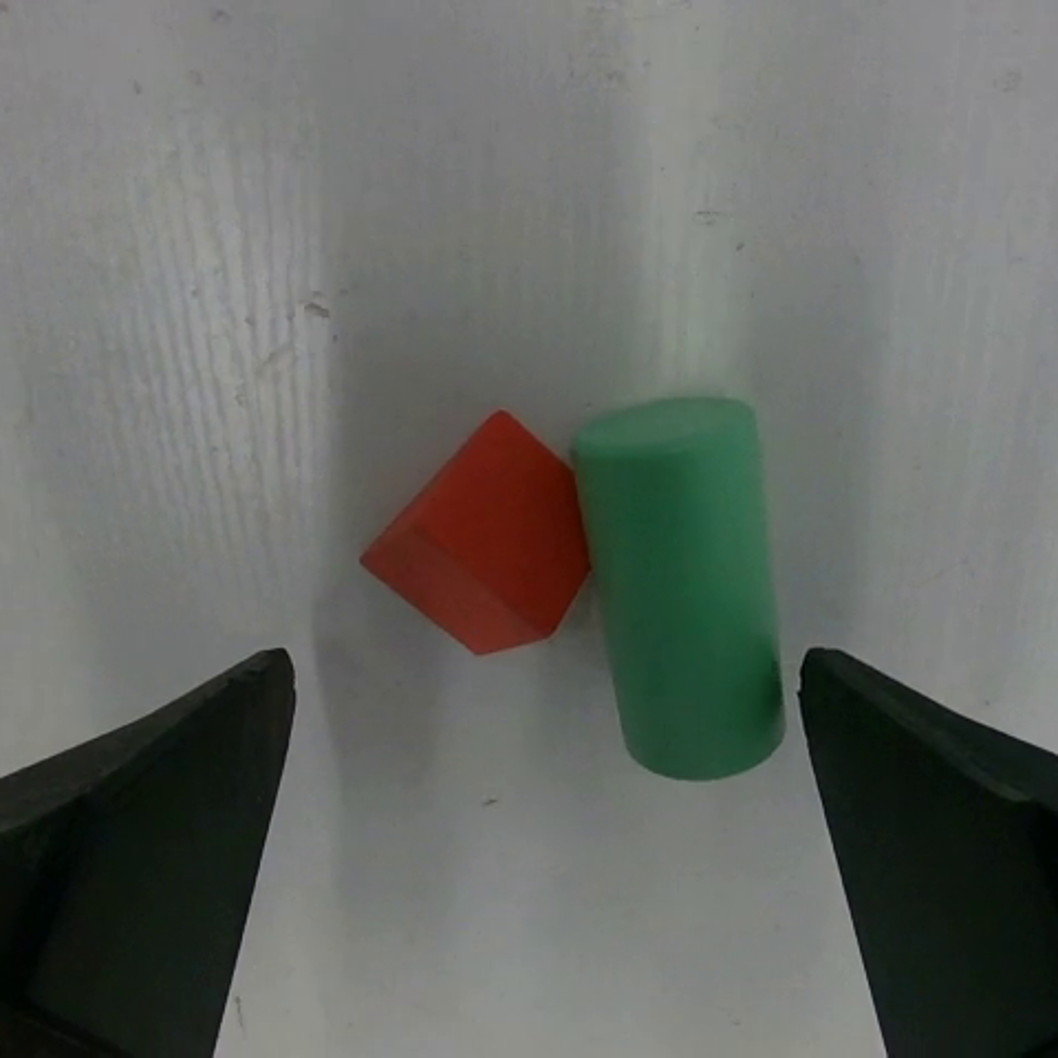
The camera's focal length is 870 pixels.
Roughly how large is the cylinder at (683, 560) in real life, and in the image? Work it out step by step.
Actual size ~ 6.3 cm
Opposite edges: (658, 401), (718, 777)
Apparent size = sqrt((718 - 658)**2 + (777 - 401)**2) = 381 px
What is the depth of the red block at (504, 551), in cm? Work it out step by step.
Actual size ~ 3.1 cm
Opposite edges: (430, 483), (565, 607)
Apparent size = sqrt((565 - 430)**2 + (607 - 483)**2) = 183 px
Distance from the camera = focal length * actual size / apparent size = 870 * 3.1 / 183 = 14.7 cm
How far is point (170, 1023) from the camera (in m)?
0.099
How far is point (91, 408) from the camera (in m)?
0.147
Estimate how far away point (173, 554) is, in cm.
15.6
